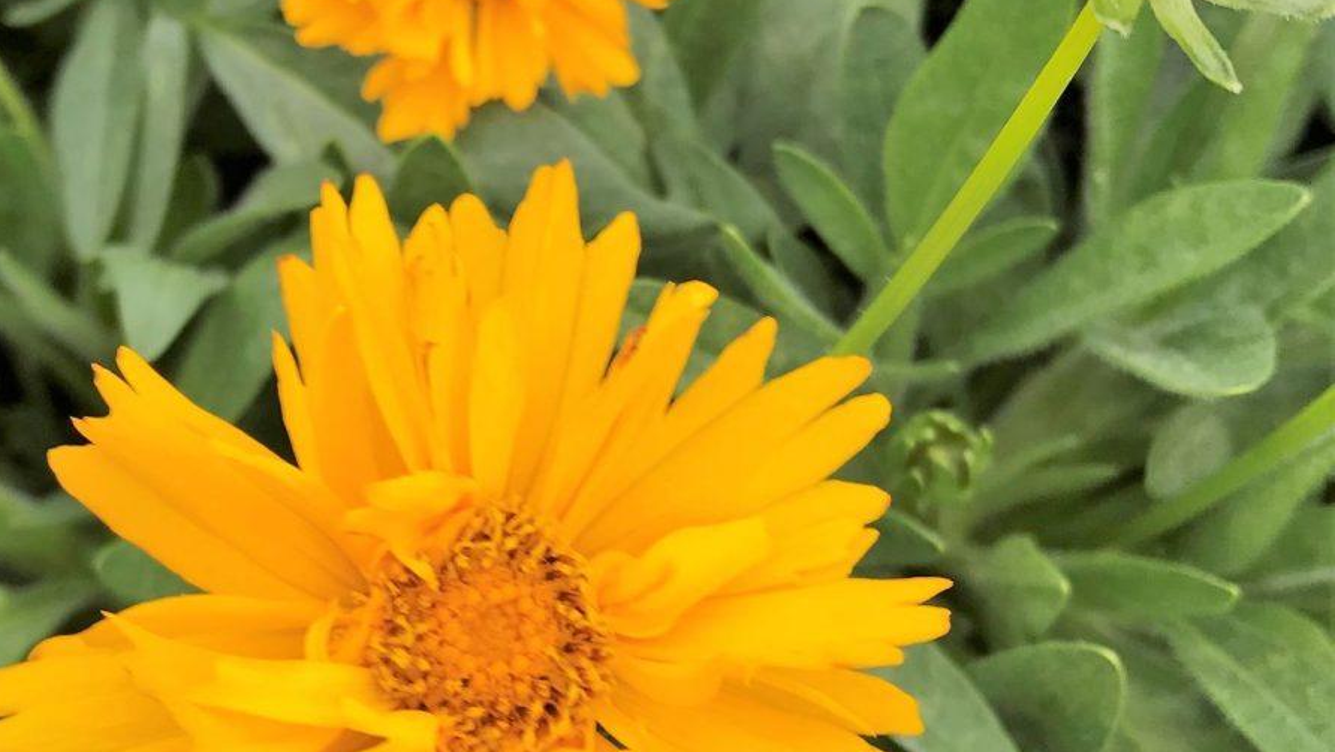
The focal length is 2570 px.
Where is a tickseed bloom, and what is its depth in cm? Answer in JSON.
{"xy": [485, 656], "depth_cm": 15.1}
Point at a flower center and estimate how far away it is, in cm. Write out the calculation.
Position in the image: (494, 640)
Edges: (442, 561), (558, 740)
Size in the image = sqrt((558 - 442)^2 + (740 - 561)^2) = 213 px
Actual size: about 1.3 cm
Depth = focal length * actual size / size in the image = 2570 * 1.3 / 213 = 15.7 cm
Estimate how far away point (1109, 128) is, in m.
0.184
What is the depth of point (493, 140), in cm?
18.7
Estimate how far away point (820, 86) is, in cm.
20.0
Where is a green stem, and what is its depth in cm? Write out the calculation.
Position in the image: (976, 188)
Edges: (853, 352), (1096, 18)
Size in the image = sqrt((1096 - 853)^2 + (352 - 18)^2) = 413 px
Actual size: about 2.3 cm
Depth = focal length * actual size / size in the image = 2570 * 2.3 / 413 = 14.3 cm
